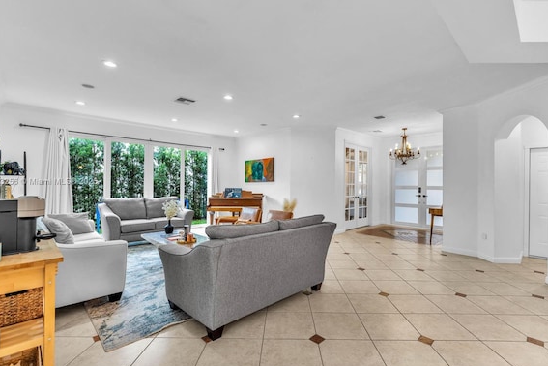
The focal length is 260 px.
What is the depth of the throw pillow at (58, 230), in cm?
286.3
